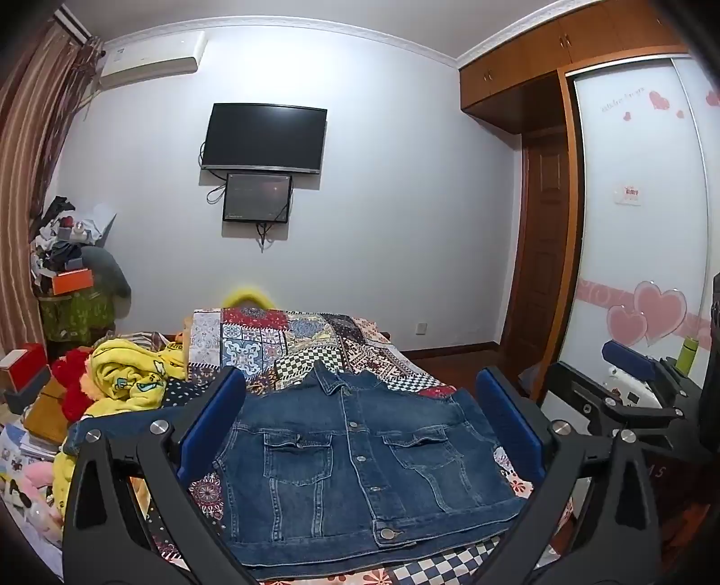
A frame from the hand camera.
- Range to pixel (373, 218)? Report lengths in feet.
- approximately 5.8 ft
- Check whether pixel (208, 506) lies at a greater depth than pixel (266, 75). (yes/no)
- no
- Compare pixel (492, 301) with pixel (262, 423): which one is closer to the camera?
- pixel (262, 423)
